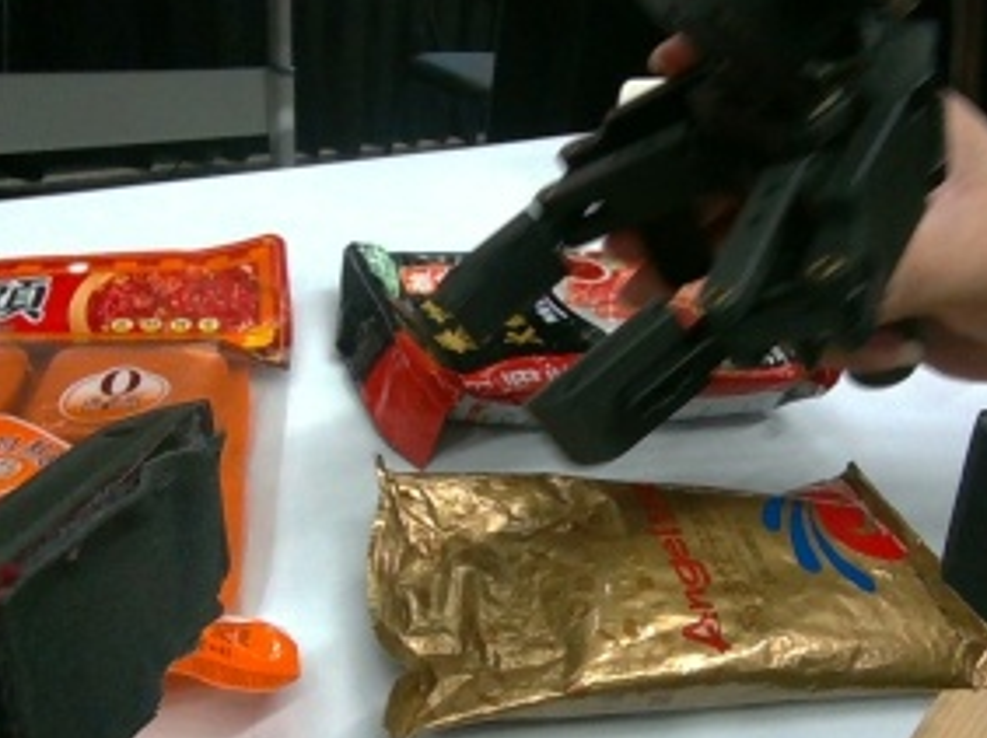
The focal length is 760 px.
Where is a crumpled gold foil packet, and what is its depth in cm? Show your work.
Location: (649, 596)
Edge pixels: (678, 489), (698, 709)
Size in pixels = √((698 - 678)² + (709 - 489)²) = 221 px
Actual size ≈ 6.7 cm
Depth = focal length × actual size / size in pixels = 760 × 6.7 / 221 = 23.0 cm
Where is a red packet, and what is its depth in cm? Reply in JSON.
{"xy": [54, 295], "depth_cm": 32.6}
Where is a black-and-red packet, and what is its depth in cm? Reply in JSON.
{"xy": [407, 386], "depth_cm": 29.2}
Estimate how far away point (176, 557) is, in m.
0.077
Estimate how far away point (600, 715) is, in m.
0.208
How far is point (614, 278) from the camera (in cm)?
37.9
